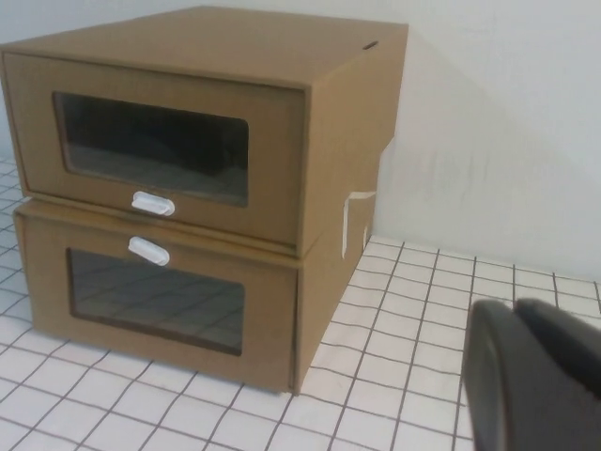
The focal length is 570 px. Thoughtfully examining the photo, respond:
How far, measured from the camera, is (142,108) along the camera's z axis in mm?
461

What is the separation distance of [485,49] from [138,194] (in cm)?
42.5

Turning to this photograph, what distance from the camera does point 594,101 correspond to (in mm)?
637

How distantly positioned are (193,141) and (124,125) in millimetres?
64

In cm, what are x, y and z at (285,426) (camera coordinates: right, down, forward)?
(-0.7, 16.7, 49.0)

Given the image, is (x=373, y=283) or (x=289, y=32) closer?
(x=289, y=32)

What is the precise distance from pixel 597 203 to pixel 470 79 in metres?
0.214

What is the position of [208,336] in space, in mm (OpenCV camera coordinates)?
(-78, 97, 523)

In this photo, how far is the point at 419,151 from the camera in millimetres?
730

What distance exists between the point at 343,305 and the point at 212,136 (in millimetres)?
286

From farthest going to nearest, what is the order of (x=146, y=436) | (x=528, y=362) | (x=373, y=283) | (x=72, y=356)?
(x=373, y=283), (x=72, y=356), (x=146, y=436), (x=528, y=362)

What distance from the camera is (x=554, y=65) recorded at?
2.082 feet

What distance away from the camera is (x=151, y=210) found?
491 millimetres

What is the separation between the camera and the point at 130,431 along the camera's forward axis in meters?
0.480

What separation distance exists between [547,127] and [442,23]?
0.172m

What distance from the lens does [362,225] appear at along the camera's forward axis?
0.702 metres

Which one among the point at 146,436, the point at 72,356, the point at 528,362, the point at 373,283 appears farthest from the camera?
the point at 373,283

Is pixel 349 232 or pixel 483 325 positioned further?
pixel 349 232

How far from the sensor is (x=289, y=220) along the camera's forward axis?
17.70 inches

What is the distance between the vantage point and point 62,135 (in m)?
0.496

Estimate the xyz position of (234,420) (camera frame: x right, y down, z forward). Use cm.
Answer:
(-5.1, 16.4, 49.4)

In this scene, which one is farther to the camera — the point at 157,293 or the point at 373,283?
the point at 373,283

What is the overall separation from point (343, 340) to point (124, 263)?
23.5 centimetres
